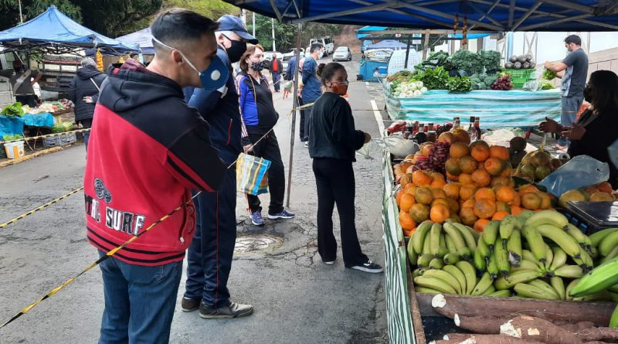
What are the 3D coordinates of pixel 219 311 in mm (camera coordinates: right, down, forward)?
(-748, 1155, 3736)

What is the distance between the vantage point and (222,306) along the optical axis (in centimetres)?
375

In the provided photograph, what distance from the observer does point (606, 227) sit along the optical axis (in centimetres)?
239

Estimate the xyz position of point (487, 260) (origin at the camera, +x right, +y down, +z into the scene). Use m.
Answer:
(0.92, 0.46, 2.32)

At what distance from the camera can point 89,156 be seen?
2168 millimetres

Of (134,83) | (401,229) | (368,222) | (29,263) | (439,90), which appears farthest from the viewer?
(439,90)

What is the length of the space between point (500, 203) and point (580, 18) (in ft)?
10.7

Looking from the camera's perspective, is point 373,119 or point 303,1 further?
point 373,119

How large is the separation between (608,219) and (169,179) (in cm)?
231

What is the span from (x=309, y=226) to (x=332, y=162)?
5.78 ft

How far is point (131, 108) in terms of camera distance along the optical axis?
1.96 m

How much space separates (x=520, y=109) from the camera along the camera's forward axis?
409 inches

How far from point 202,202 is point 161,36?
5.25 ft

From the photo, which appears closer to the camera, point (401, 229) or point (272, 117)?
point (401, 229)

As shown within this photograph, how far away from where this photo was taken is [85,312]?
391 centimetres

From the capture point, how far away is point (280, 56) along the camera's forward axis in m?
35.8

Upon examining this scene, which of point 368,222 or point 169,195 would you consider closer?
point 169,195

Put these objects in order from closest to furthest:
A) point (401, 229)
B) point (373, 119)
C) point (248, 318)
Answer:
point (401, 229) < point (248, 318) < point (373, 119)

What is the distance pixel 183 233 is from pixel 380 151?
8.62 meters

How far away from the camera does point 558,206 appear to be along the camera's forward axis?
10.4 ft

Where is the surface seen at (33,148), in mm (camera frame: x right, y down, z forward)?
(-7280, -613, 11891)

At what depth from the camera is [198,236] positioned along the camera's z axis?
3.62m

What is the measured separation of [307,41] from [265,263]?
61258mm
